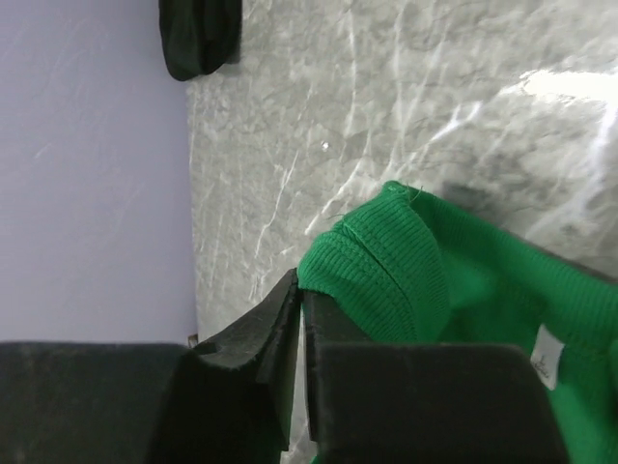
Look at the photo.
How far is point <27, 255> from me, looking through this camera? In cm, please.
50.1 cm
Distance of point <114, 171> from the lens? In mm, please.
515 mm
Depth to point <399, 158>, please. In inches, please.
7.2 in
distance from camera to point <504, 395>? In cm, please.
3.1 cm
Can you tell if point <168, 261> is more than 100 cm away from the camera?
No
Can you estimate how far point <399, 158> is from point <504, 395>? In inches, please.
6.3 in
